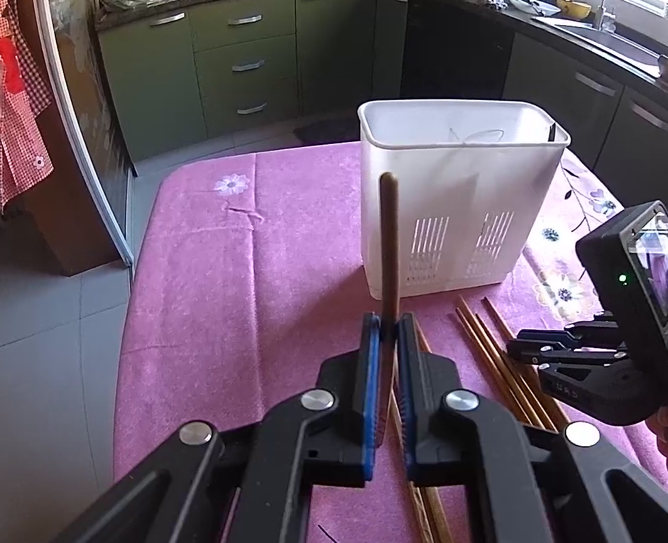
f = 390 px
Q1. Depth-wise, which is further back, point (578, 437) or point (132, 153)?
A1. point (132, 153)

Q2. Need to know if point (515, 179) is further from the camera than point (240, 439). Return a boolean.
A2. true

Q3. What is the distance between the camera and point (352, 135)? A rough figure will do.
A3. 72 inches

Q4. Is point (119, 2) located more distant from the camera compared to point (213, 102)? Return a boolean.
A4. false

Q5. How long would a straight line from point (213, 102) to point (119, 2) be? A rough figure will do.
A5. 27 inches

